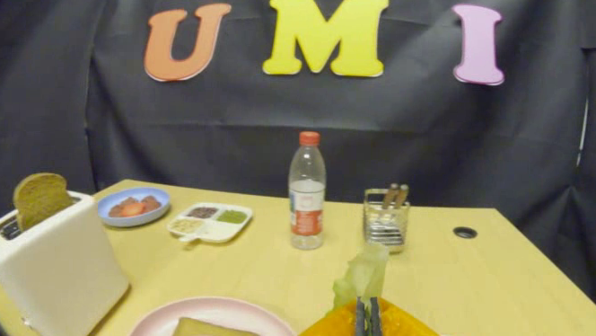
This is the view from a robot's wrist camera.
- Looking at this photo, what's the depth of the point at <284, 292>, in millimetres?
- 395 millimetres.
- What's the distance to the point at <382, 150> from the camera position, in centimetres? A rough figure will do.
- 82 centimetres.
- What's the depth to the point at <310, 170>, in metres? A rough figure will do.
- 0.48 metres.
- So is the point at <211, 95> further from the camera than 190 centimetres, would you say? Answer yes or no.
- No.
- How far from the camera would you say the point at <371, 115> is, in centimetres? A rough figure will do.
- 80 centimetres.
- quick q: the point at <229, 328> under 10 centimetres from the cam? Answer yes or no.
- No.
